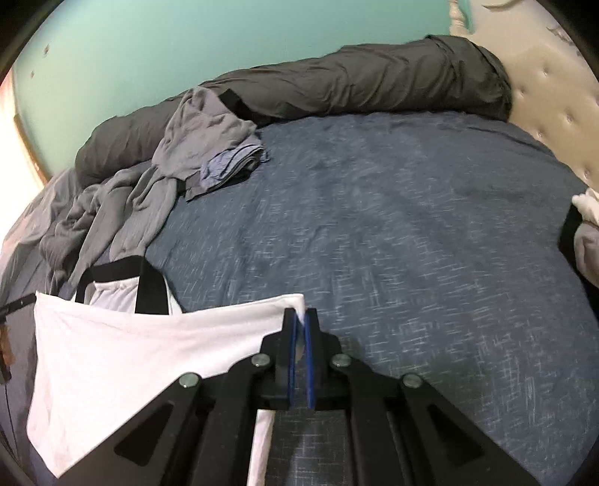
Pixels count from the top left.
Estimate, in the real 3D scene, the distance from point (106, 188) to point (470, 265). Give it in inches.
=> Around 27.0 in.
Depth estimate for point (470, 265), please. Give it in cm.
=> I'd say 19.6 cm.
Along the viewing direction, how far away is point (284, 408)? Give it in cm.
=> It's about 6.5 cm away.
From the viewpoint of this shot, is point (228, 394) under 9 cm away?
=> yes
